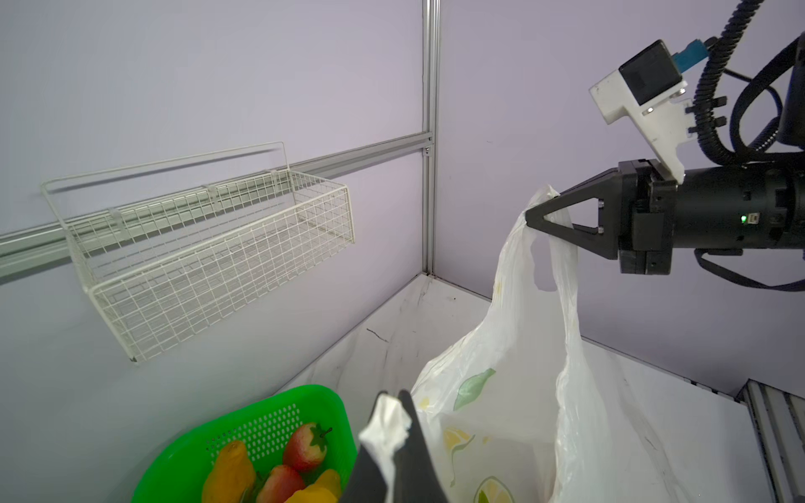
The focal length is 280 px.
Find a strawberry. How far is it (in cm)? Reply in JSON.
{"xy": [306, 449], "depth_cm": 41.9}
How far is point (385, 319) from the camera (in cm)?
73.5
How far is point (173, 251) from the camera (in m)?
0.383
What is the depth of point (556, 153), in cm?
60.6
